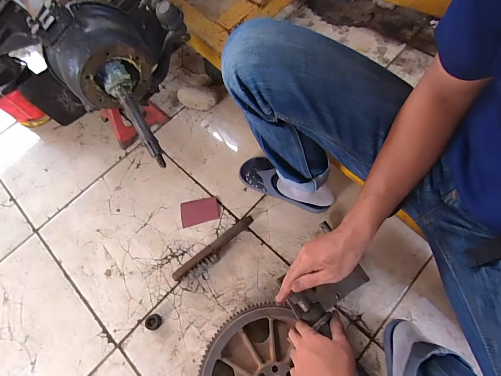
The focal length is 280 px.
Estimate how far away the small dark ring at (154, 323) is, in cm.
65.0
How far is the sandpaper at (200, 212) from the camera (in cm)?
75.2
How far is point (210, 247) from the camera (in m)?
0.683
